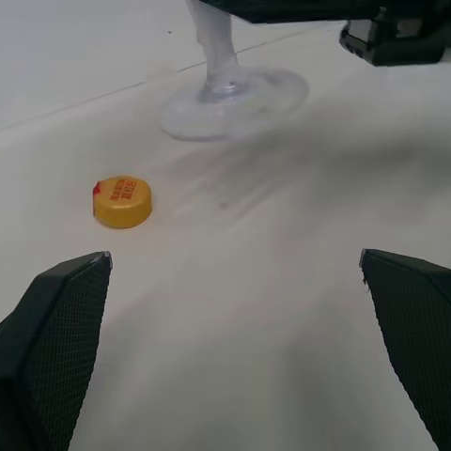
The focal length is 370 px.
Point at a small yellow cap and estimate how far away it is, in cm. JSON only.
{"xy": [122, 197], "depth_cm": 18.6}
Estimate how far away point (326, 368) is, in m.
0.13
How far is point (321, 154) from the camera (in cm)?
24.0
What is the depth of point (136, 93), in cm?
29.4
